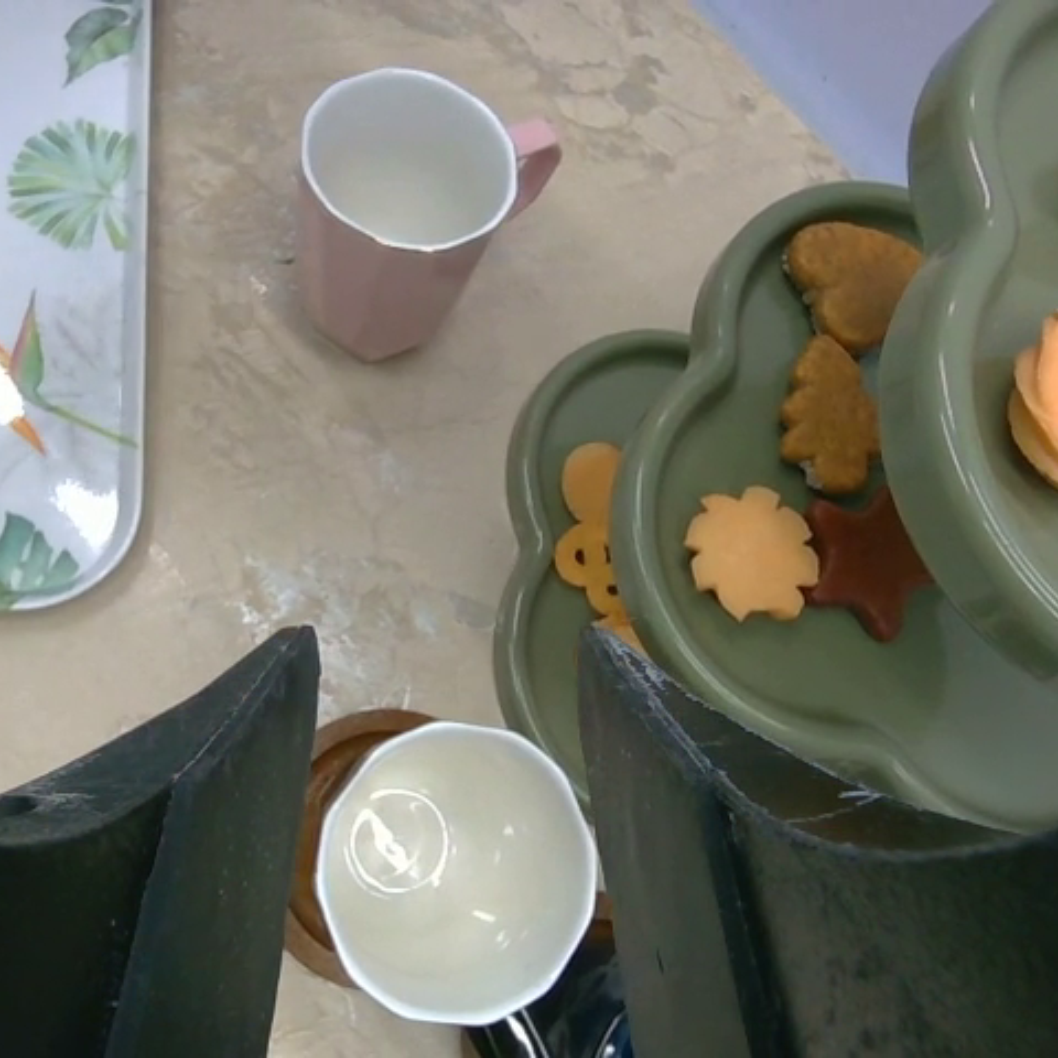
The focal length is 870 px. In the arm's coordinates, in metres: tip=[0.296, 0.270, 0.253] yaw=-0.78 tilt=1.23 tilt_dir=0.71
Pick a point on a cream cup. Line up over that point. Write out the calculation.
Cream cup: at (457, 871)
Where the gripper would land: (328, 768)
Error right in the image ≈ 0.051 m
Error up in the image ≈ -0.041 m
Image right, in the arm's axes = (cos(yaw), sin(yaw)) = (cos(-0.78), sin(-0.78)) = (0.711, -0.703)
Image up, in the arm's axes = (-sin(yaw), cos(yaw)) = (0.703, 0.711)
Move = error right × image right + error up × image up = 0.051 × (0.711, -0.703) + (-0.041) × (0.703, 0.711) = (0.007, -0.065) m
Target = tip + move = (0.296, 0.270) + (0.007, -0.065) = (0.303, 0.205) m
Distance to move = √(0.007² + (-0.065)²) = 0.065 m
Lined up before the move (within 0.02 m)? 0.065 ≥ 0.02, so no
